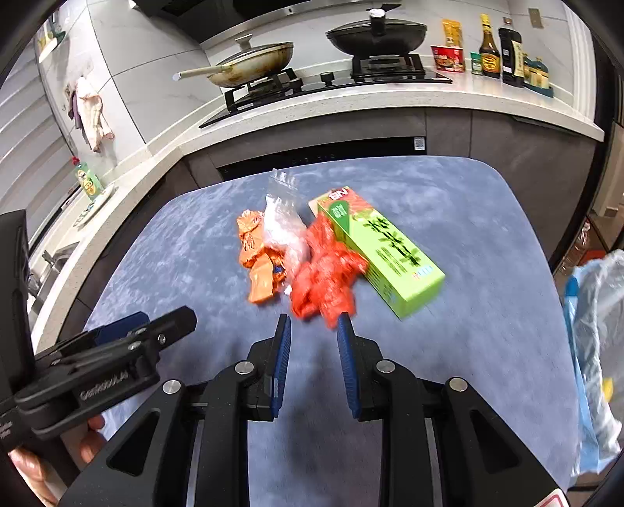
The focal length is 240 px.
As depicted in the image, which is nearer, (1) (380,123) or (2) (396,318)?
(2) (396,318)

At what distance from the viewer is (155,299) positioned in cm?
27.3

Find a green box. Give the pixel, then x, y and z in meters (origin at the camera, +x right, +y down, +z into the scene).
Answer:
(384, 251), at (0.055, -0.008, 0.184)

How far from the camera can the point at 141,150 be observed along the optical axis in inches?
23.20

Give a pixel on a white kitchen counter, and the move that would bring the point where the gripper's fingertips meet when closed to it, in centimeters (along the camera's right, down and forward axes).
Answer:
[351,103], offset (8.1, -38.2, 31.4)

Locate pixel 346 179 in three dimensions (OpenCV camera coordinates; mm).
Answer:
(45, -113, 316)

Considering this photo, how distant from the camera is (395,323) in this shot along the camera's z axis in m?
0.173

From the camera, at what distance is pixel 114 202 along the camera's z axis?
444mm

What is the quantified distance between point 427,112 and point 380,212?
1.246ft

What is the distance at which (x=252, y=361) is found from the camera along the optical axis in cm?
8.3

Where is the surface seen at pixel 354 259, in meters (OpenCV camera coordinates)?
(0.032, -0.002, 0.187)

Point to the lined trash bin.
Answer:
[596,343]

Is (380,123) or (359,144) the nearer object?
(380,123)

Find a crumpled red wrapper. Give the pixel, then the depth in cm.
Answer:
(325,277), 17.9 cm

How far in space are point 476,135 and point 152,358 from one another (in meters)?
0.681

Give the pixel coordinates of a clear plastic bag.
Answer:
[282, 228]

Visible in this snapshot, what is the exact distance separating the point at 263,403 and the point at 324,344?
0.390ft

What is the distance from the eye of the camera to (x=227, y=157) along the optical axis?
0.616m

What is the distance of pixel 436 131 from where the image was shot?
0.458 meters

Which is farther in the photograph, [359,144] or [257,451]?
[359,144]

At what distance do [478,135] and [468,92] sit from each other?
117 millimetres

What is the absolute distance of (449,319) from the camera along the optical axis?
6.32 inches
